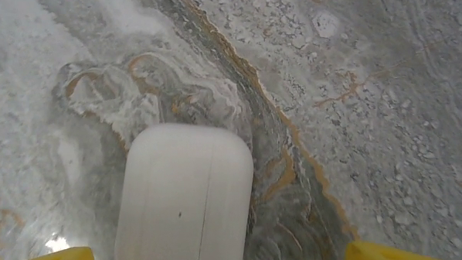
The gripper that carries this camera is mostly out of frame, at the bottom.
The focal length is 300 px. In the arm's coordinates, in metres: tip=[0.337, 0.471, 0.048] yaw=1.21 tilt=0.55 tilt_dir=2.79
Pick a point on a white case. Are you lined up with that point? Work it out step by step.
White case: pixel (188, 180)
Going straight down, the gripper lands at: (219, 253)
Offset right in the picture ≈ -0.010 m
Offset up in the picture ≈ 0.024 m
Picture right, in the arm's axes = (cos(yaw), sin(yaw)) = (cos(1.21), sin(1.21)) = (0.353, 0.936)
Picture up, in the arm's axes = (-sin(yaw), cos(yaw)) = (-0.936, 0.353)
Move = offset right × picture right + offset up × picture up = -0.010 × (0.353, 0.936) + 0.024 × (-0.936, 0.353) = (-0.026, -0.001) m
Goal = tip + move = (0.337, 0.471) + (-0.026, -0.001) = (0.311, 0.470) m
Length of the move = √((-0.026)² + (-0.001)²) = 0.026 m
Lined up (within 0.02 m)? 0.026 ≥ 0.02, so no
